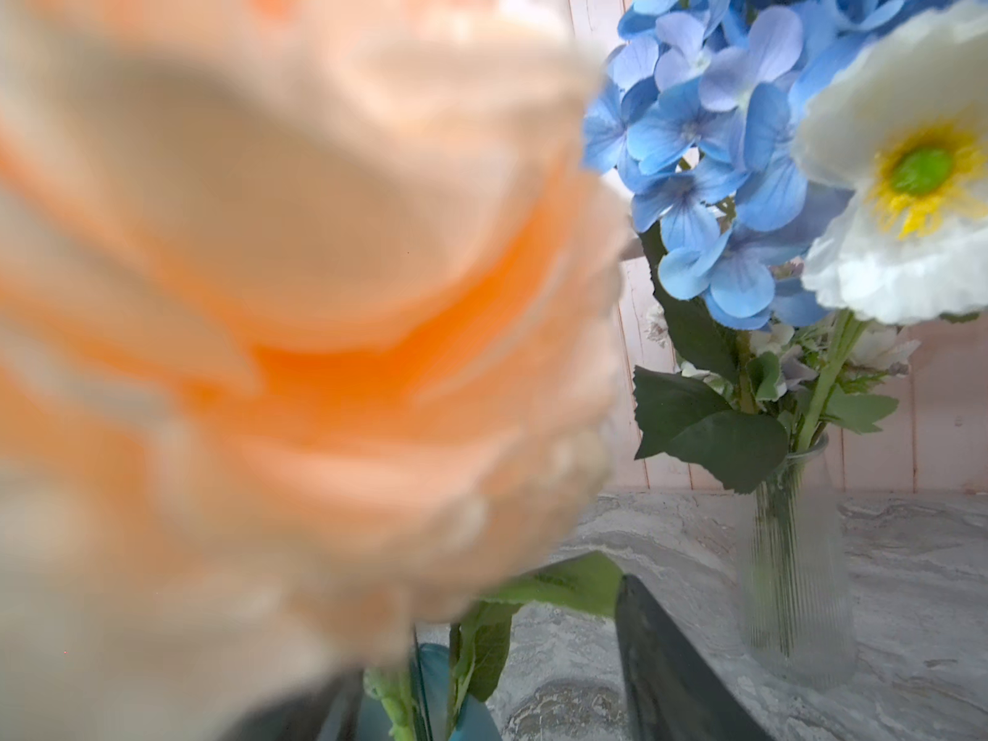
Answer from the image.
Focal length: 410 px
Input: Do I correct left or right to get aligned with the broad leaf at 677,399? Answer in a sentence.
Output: To grasp the broad leaf at 677,399, the jaws have to slide right.
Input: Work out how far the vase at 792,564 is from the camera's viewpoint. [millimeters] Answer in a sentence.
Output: The vase at 792,564 lies at roughly 333 mm from the camera.
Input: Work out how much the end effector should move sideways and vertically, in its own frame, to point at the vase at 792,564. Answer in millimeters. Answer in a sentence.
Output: To line the gripper up with the vase at 792,564 in its own frame, it should move 248 mm right and 198 mm down.
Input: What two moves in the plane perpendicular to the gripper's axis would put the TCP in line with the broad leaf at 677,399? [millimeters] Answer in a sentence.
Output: To center the broad leaf at 677,399 on the tool axis, the gripper moves 117 mm right and 44 mm down.
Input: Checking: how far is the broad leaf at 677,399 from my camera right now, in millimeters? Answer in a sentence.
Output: From the viewpoint of this photo, the broad leaf at 677,399 is 251 mm away.
